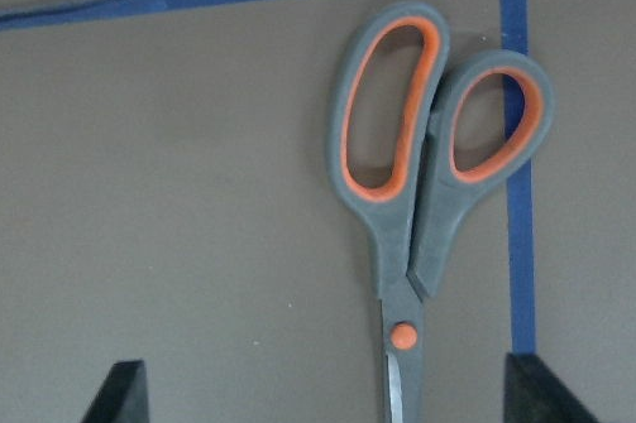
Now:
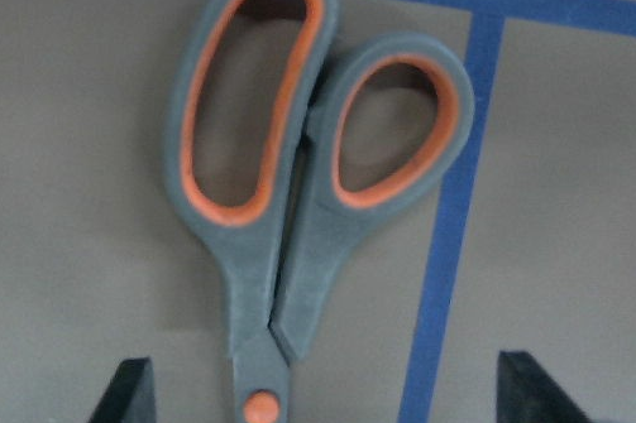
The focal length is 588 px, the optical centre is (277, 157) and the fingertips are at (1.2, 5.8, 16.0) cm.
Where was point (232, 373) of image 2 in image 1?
[381, 309]
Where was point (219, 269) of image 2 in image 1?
[370, 234]
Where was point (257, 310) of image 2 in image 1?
[398, 262]
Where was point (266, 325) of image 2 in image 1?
[405, 273]
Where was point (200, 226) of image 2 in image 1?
[356, 205]
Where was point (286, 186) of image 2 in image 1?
[416, 170]
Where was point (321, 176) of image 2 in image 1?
[442, 162]
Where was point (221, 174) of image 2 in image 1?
[367, 164]
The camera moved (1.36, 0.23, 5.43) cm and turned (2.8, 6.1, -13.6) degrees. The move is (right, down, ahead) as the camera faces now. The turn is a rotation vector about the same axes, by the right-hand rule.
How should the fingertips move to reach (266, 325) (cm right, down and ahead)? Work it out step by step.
Match in image 1: (405, 273)
Lens distortion: small
Corrected for the turn = (405, 273) rotated by (-2.8, -6.1, 13.6) degrees = (308, 321)
Shift in x = 308 - 266 = 42 px
Pixels from centre = 308 - 277 = 31 px
Depth = (focal length * move right - pixels from centre * move ahead) / shift = (588 * 1.36 - 31 * 5.43) / 42 = (799.68 - 168.33) / 42 = 631.35 / 42 = 15.0 cm
Right of the camera = (x - centre x) * depth / focal length = (266 - 277) * 15.0 / 588 = -0.3 cm
Down from the camera = (y - centre y) * depth / focal length = (325 - 157) * 15.0 / 588 = 4.3 cm
Offset = (right, down, depth) - fingertips = (-0.3, 4.3, 15.0) - (1.2, 5.8, 16.0) = (-1.5, -1.5, -1.0) cm
Between the fingers? maybe
